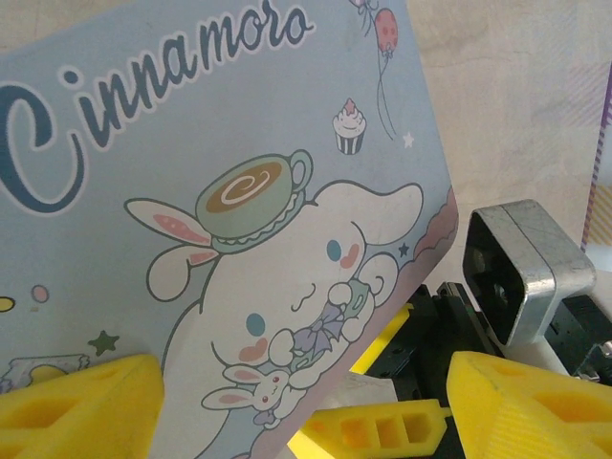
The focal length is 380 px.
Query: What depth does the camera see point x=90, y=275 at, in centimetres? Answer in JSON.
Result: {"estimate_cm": 9.3}
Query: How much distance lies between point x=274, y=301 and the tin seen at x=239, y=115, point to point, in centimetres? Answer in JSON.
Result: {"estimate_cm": 5.6}
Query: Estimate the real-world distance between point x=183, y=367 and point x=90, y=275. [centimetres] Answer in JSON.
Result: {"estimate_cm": 3.3}
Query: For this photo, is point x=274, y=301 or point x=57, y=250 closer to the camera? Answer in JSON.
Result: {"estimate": "point x=57, y=250"}
